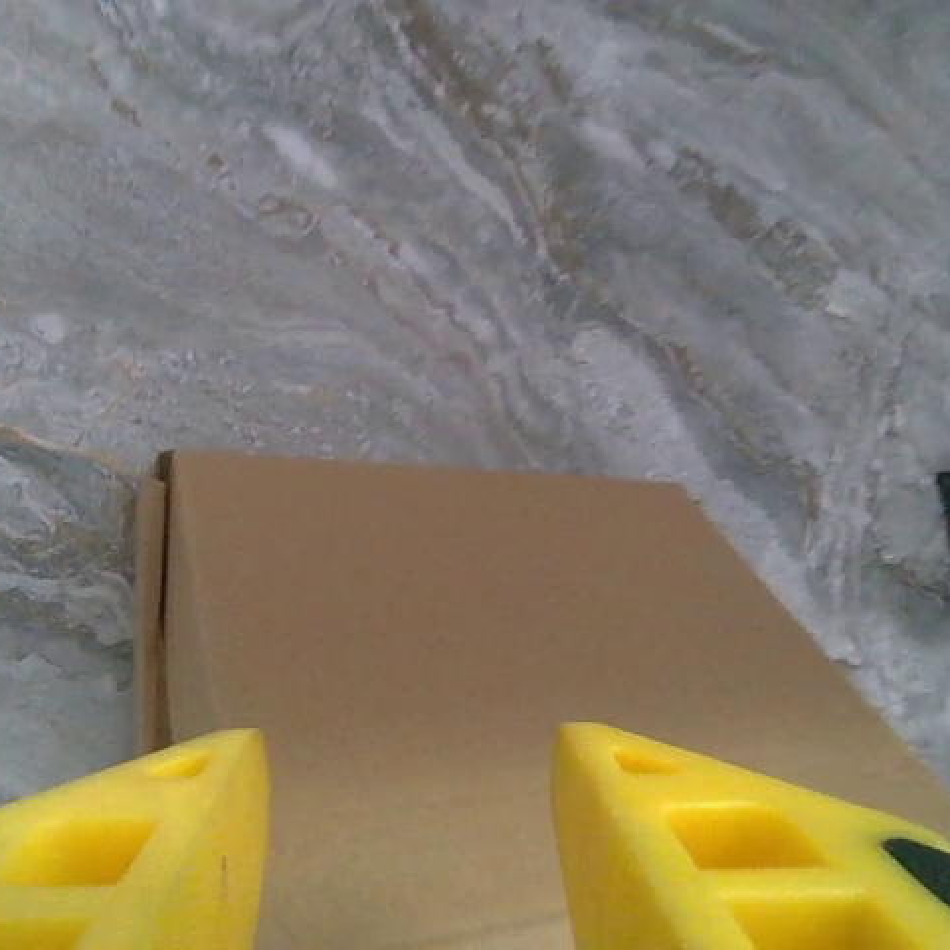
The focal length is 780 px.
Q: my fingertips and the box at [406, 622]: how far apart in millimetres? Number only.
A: 104
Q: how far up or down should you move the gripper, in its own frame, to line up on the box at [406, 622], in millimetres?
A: down: 47
